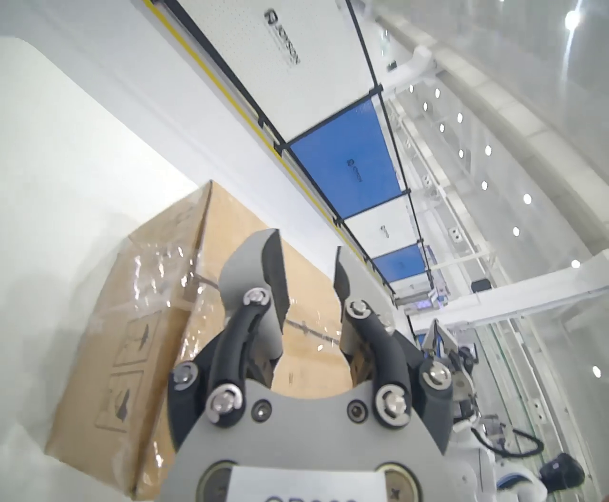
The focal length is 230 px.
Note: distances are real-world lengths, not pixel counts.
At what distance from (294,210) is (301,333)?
7.065ft

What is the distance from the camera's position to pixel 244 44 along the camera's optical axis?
5.413ft

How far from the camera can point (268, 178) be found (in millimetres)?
2047

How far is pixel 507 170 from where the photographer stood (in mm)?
5021

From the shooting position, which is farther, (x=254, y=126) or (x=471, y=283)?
(x=471, y=283)

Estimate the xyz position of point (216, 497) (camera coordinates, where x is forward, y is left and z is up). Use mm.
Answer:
(46, 21, -55)

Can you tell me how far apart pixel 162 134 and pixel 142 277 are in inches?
51.73

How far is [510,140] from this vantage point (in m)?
4.668

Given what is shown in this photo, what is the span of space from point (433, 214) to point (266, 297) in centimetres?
666.9

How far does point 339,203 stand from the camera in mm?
3180

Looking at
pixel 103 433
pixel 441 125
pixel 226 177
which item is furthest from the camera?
pixel 441 125

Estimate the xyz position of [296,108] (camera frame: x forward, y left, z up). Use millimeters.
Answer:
(2087, 126, 1336)

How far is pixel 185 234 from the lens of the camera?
0.194 m

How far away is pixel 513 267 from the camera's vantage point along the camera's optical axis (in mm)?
5432

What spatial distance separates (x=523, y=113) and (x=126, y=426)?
6.563m

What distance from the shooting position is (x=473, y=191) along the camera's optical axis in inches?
233.80

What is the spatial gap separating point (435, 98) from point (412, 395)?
25.774ft

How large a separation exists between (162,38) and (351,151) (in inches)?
73.05

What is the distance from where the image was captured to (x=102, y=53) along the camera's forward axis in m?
0.958

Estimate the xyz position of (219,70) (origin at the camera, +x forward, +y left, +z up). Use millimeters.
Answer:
(1783, 743, 1481)

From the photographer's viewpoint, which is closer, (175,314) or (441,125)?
(175,314)

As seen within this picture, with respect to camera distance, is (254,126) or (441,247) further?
(441,247)

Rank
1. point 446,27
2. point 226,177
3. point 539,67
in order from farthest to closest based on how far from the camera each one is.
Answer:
point 446,27
point 539,67
point 226,177
